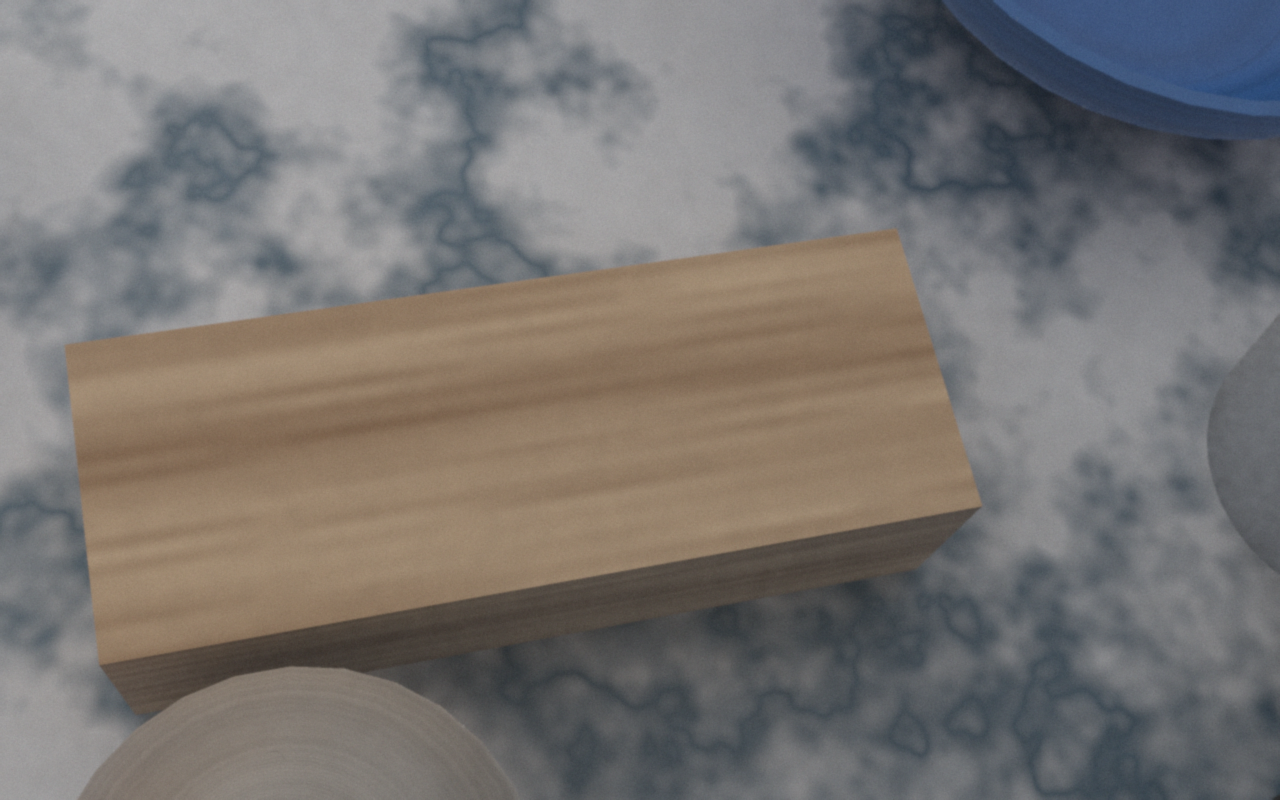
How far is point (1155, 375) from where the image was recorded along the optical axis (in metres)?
0.308

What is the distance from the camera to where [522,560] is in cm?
24.1

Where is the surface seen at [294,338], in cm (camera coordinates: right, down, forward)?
(-5.3, -0.9, 24.9)

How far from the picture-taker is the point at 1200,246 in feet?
1.051

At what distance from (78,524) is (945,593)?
148mm

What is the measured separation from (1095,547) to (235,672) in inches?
5.94

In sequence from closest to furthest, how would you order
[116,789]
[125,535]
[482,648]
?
[116,789]
[125,535]
[482,648]

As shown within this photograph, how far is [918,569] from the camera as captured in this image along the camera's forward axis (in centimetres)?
28.7

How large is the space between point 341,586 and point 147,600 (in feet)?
0.089

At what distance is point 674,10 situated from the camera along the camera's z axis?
1.063 ft

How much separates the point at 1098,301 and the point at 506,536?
0.441 feet

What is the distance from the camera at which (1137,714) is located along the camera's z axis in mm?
282

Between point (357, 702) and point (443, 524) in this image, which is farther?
point (443, 524)

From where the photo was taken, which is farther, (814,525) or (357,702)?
(814,525)

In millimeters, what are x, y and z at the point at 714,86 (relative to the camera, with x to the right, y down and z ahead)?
(15, -61, 319)

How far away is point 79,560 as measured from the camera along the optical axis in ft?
0.876

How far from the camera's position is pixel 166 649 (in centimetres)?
22.9

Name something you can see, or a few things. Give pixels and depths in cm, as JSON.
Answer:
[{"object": "block", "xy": [508, 462], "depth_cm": 24.6}]
